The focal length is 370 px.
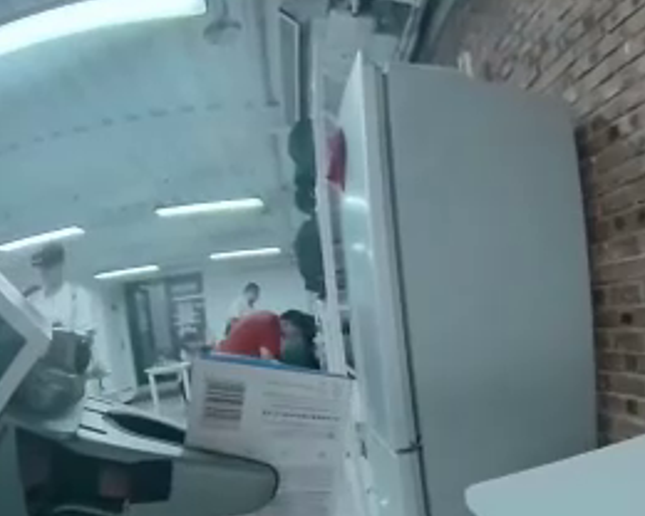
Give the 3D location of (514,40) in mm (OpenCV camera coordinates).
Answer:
(600, -807, 1182)

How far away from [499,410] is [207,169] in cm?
394.0

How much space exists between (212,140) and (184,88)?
73.5 centimetres

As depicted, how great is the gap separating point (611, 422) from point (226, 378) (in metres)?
0.972

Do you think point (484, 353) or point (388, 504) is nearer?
point (484, 353)

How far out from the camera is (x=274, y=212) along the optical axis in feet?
14.233

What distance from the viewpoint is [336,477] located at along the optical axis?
0.646 ft

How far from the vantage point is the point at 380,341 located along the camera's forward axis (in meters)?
0.725

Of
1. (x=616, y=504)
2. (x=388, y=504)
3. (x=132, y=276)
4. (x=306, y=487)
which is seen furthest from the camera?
(x=132, y=276)

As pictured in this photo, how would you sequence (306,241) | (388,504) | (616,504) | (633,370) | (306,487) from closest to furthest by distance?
(306,487) → (616,504) → (633,370) → (388,504) → (306,241)

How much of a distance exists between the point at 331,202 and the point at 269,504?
1135 mm

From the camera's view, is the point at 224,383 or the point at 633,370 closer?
the point at 224,383

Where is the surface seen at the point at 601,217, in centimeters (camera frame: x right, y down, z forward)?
(67.3, -14.2, 77.9)

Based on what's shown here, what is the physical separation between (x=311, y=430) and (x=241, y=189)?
4.294m

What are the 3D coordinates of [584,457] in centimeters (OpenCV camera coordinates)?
(30.9, 23.9, 33.3)

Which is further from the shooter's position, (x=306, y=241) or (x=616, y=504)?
(x=306, y=241)

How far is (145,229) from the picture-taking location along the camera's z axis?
4384 mm

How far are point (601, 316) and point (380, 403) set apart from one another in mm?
610

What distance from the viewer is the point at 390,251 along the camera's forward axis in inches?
29.03

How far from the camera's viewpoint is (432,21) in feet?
6.371

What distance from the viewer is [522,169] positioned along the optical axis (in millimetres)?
782

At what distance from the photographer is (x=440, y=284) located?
2.385 feet

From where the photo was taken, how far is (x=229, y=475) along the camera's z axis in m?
0.170
